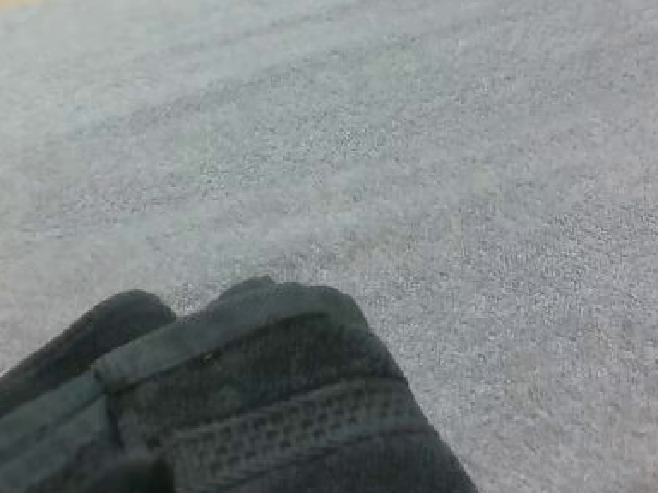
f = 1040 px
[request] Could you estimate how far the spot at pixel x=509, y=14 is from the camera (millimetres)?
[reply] about 519mm
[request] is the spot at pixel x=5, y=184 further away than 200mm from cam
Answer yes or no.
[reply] yes
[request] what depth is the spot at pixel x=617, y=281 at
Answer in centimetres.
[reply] about 37.8cm
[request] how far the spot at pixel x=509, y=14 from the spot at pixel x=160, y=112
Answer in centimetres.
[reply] about 17.9cm
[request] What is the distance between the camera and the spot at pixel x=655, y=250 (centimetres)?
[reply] about 38.3cm
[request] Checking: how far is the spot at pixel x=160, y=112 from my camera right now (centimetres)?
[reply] about 51.0cm
